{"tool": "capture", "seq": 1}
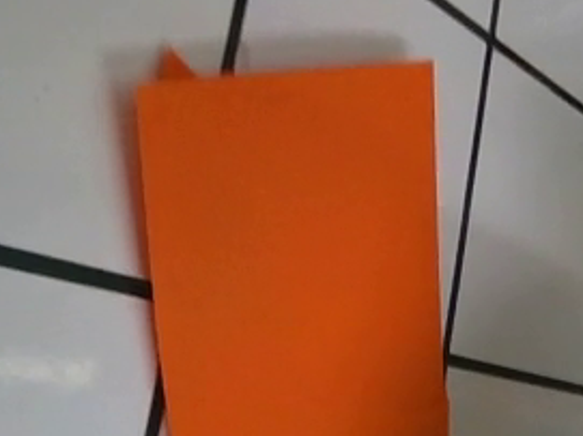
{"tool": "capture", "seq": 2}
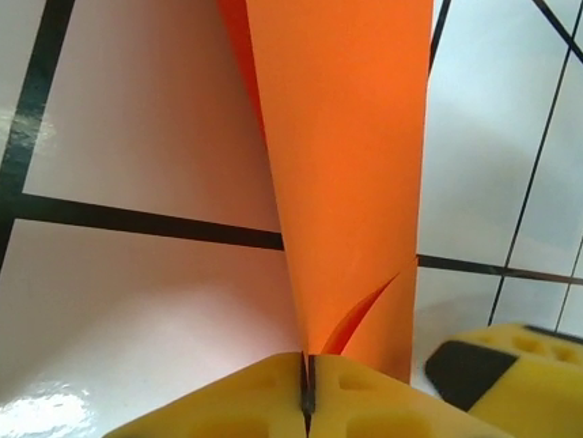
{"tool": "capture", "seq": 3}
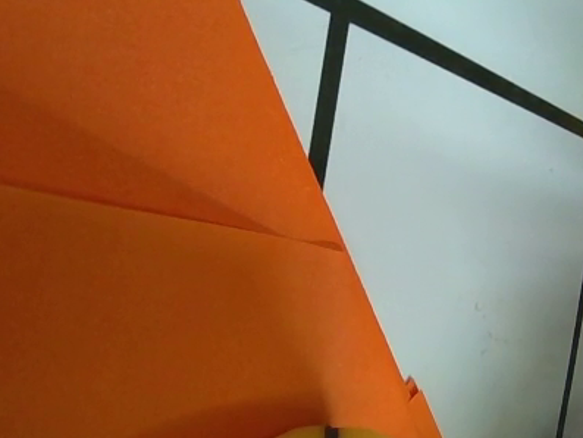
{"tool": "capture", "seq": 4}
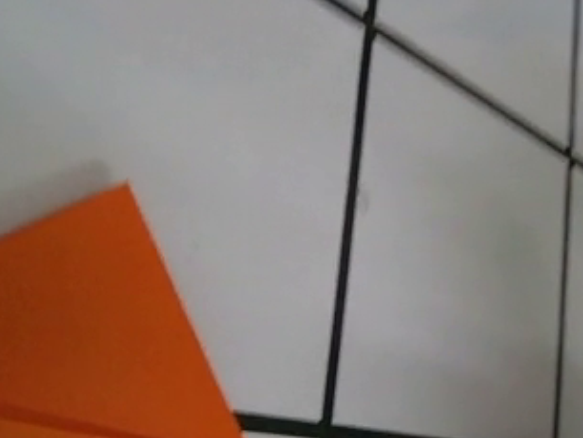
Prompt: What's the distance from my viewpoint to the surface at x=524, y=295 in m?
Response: 0.225 m.

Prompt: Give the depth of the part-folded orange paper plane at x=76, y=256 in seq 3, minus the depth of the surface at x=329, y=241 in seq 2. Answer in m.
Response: -0.064 m.

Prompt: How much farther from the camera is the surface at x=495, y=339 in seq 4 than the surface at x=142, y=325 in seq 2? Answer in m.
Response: 0.107 m.

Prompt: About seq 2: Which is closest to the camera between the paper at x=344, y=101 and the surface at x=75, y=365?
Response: The surface at x=75, y=365.

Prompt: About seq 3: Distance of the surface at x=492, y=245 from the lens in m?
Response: 0.121 m.

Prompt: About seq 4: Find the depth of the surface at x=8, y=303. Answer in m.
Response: 0.123 m.

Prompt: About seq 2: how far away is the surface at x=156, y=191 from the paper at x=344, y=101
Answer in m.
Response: 0.050 m.

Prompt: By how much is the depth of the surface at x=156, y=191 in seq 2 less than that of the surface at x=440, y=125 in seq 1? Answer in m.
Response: 0.147 m.

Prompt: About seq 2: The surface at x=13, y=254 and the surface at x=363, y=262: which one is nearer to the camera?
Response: The surface at x=13, y=254.

